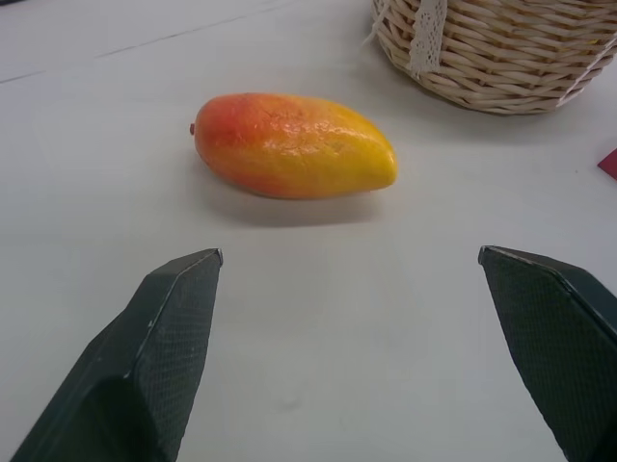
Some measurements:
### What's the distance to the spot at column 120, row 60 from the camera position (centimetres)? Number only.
29.1

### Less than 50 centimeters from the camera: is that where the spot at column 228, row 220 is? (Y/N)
Y

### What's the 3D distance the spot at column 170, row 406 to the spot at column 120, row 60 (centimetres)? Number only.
30.4

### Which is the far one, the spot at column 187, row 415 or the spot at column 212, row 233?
spot at column 212, row 233

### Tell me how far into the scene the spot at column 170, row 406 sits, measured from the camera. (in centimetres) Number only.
6.5

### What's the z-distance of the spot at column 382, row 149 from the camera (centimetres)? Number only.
20.2

